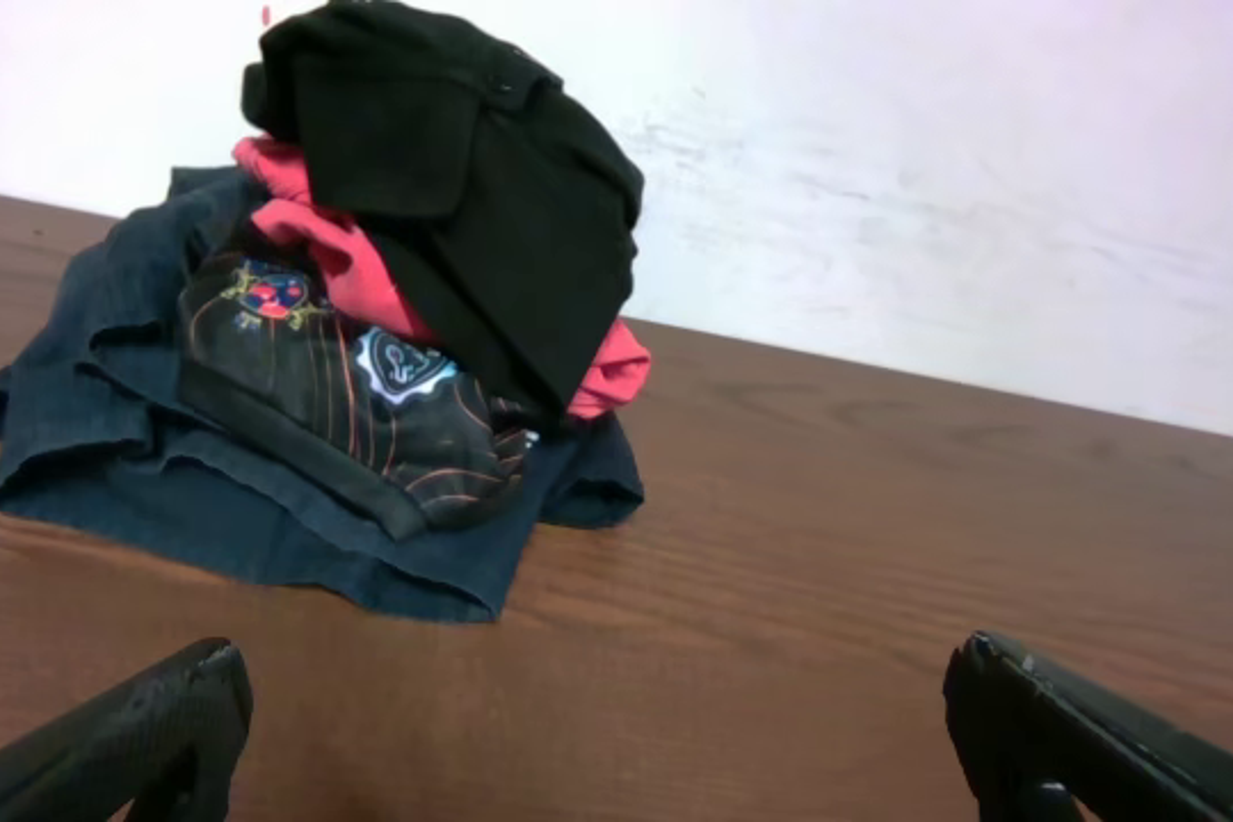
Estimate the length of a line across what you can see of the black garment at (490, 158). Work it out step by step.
Physical size ≈ 11.0 cm
Edges: (382, 252), (565, 94)
Apparent size = √((565 - 382)² + (252 - 94)²) = 242 px
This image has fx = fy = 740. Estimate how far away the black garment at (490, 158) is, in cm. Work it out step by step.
Depth = focal length × physical size / apparent size = 740 × 11.0 / 242 = 33.6 cm
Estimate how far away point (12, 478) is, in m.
0.29
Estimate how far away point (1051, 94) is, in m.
0.54
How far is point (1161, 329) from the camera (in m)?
0.65
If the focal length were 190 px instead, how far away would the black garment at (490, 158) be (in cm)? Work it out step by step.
Depth = focal length × physical size / apparent size = 190 × 11.0 / 242 = 8.6 cm
